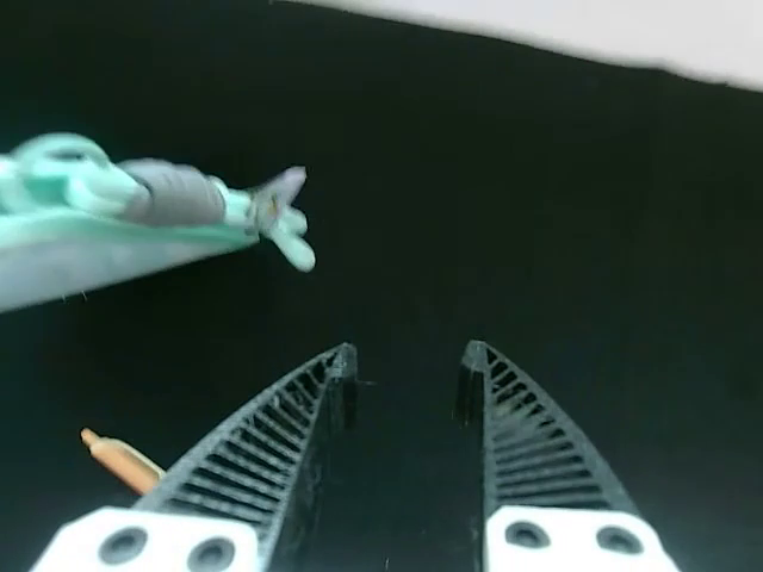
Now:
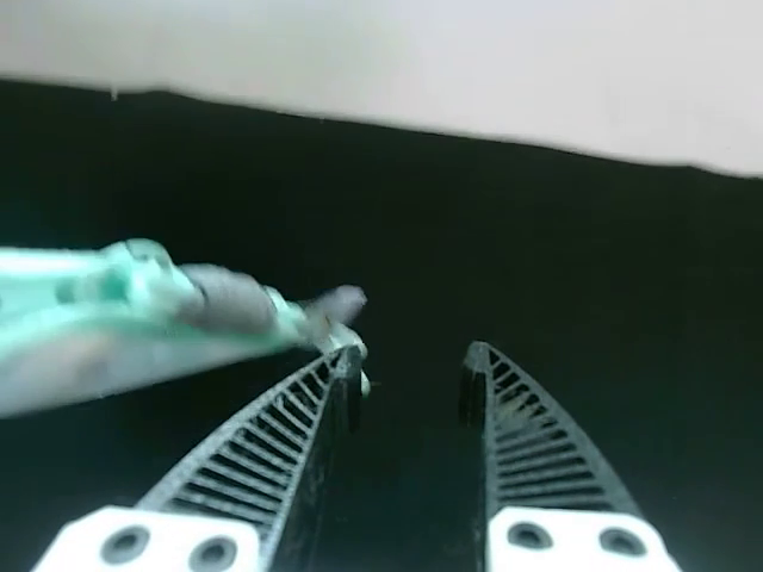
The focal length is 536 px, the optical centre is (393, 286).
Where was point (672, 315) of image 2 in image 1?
[626, 222]
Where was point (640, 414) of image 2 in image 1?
[586, 318]
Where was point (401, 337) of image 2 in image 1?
[354, 240]
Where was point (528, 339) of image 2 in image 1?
[483, 244]
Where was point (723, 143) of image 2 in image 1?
[695, 45]
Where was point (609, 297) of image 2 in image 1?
[566, 203]
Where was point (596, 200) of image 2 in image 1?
[562, 102]
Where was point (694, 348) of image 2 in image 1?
[644, 256]
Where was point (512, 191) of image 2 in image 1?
[475, 88]
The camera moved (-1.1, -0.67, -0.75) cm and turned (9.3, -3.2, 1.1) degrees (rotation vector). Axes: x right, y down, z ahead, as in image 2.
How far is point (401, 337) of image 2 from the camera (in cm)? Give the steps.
In image 1: (354, 240)
Lens distortion: small
Without the rotation = (354, 240) rotated by (-9.3, 3.2, -1.1) degrees = (384, 328)
Disparity in x = 384 − 401 = -17 px
Pixels from centre = 384 − 393 = -9 px
Depth = (focal length × move right − pixels from centre × move ahead) / disparity = (536 × (-1.1) − (-9) × (-0.75)) / (-17) = (-589.6 − 6.75) / (-17) = -596.35 / (-17) = 35.1 cm
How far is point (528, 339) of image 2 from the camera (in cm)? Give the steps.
In image 1: (483, 244)
Lens distortion: small
Without the rotation = (483, 244) rotated by (-9.3, 3.2, -1.1) degrees = (514, 329)
Disparity in x = 514 − 528 = -14 px
Pixels from centre = 514 − 393 = 121 px
Depth = (focal length × move right − pixels from centre × move ahead) / disparity = (536 × (-1.1) − 121 × (-0.75)) / (-14) = (-589.6 − (-90.75)) / (-14) = -498.85 / (-14) = 35.6 cm
